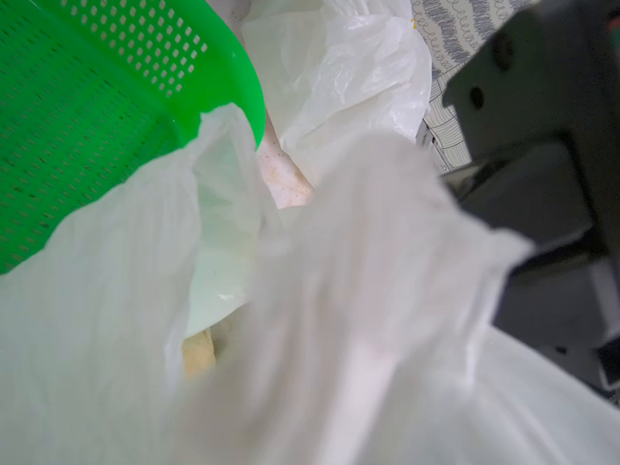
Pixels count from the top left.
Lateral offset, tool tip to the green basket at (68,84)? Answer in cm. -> left by 21.0 cm
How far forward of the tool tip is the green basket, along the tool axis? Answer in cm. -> roughly 21.9 cm
